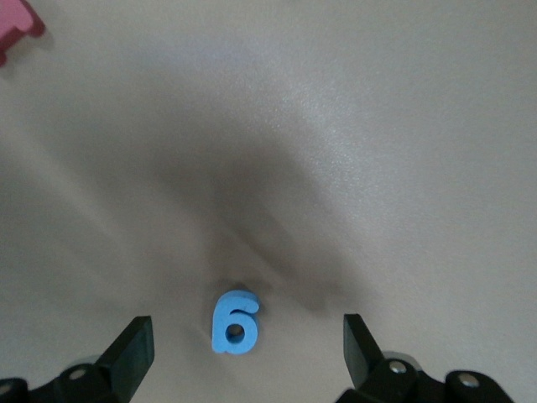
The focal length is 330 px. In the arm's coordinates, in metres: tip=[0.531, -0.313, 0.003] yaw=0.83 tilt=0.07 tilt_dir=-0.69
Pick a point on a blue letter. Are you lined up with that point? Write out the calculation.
Blue letter: pixel (236, 308)
Where the gripper would land: (249, 317)
Gap right in the picture: about -0.008 m
Gap up in the picture: about 0.005 m
Picture right, in the arm's axes = (cos(yaw), sin(yaw)) = (cos(0.83), sin(0.83)) = (0.675, 0.738)
Picture up, in the arm's axes = (-sin(yaw), cos(yaw)) = (-0.738, 0.675)
Move = gap right * picture right + gap up * picture up = -0.008 * (0.675, 0.738) + 0.005 * (-0.738, 0.675) = (-0.009, -0.003) m
New position = tip + move = (0.531, -0.313) + (-0.009, -0.003) = (0.522, -0.316) m
Distance to move = sqrt((-0.009)^2 + (-0.003)^2) = 0.009 m
Lined up (within 0.02 m)? 0.009 < 0.02, so yes
